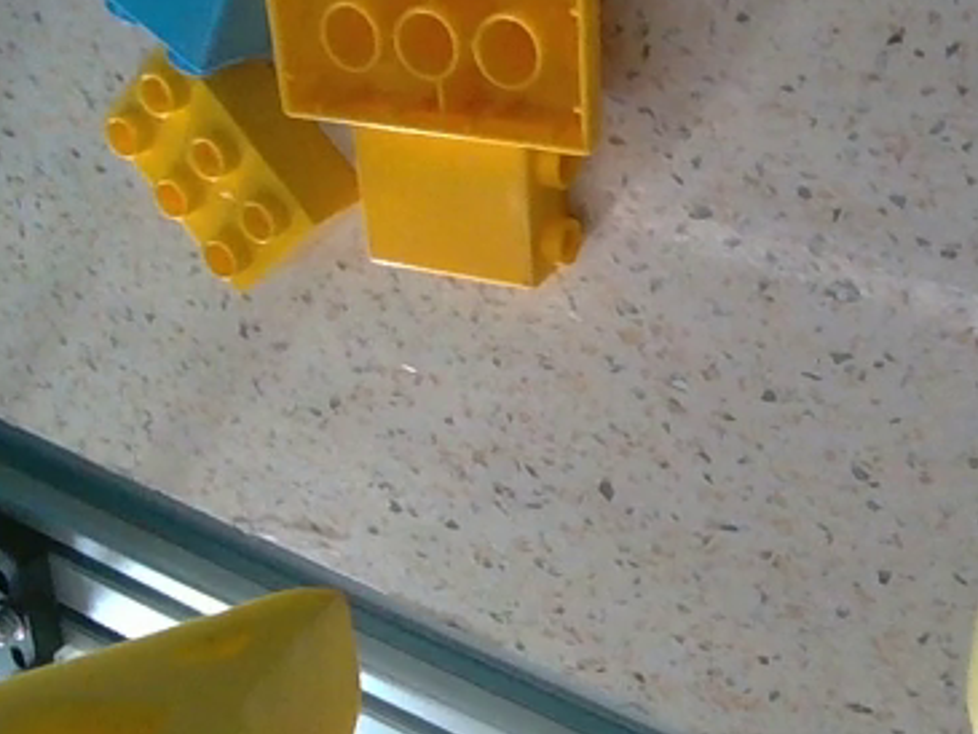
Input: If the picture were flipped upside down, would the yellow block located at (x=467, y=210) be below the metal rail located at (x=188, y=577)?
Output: yes
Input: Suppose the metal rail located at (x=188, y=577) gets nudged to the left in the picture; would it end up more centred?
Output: no
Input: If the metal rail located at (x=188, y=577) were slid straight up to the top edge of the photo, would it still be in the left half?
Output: yes
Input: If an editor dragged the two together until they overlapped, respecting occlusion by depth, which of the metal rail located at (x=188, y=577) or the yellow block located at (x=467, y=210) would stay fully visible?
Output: the yellow block
